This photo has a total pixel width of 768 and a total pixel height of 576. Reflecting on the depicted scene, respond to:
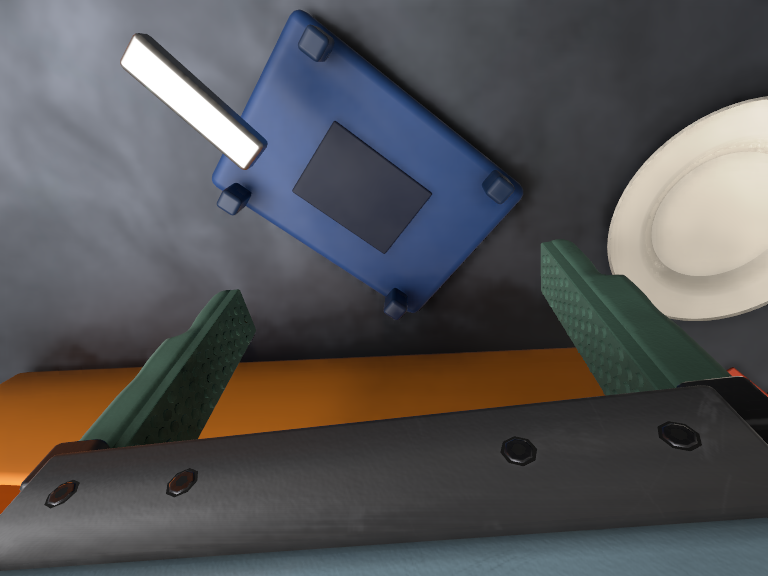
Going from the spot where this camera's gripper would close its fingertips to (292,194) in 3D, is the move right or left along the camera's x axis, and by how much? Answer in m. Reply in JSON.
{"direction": "left", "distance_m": 0.047}

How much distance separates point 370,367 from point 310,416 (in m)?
0.043

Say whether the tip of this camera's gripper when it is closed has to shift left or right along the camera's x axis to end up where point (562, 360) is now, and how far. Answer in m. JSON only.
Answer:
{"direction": "right", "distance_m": 0.082}

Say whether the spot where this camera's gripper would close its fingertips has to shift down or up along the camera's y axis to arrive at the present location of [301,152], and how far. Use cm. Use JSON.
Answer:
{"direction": "up", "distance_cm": 6.4}

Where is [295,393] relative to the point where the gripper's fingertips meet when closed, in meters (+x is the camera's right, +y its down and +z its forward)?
(-0.046, 0.052, 0.050)

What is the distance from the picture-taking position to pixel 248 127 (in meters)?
0.140

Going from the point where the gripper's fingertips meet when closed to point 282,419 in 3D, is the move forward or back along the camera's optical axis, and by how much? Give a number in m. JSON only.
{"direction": "forward", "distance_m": 0.032}

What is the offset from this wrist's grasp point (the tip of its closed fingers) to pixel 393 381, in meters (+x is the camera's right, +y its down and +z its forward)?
(0.003, 0.045, 0.045)

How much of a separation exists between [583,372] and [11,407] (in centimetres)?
31.4

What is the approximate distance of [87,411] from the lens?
22.0 centimetres

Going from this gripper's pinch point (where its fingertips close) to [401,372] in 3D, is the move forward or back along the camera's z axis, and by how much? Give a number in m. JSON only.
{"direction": "forward", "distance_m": 0.051}

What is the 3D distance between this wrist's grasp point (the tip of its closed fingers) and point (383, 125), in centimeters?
7.9

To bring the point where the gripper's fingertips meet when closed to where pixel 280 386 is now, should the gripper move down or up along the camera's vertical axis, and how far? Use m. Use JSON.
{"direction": "down", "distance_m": 0.051}

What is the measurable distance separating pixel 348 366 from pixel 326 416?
0.130 feet

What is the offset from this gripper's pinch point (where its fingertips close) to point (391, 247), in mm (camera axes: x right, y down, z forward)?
(2, -21, 57)

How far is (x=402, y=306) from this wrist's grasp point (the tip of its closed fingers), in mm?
58

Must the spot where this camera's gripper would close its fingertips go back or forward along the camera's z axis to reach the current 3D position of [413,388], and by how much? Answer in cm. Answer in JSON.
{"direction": "forward", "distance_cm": 3.7}

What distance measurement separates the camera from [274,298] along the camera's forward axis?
244mm

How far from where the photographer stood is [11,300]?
259mm

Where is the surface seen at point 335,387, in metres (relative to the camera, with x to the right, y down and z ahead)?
(-0.024, 0.049, 0.201)
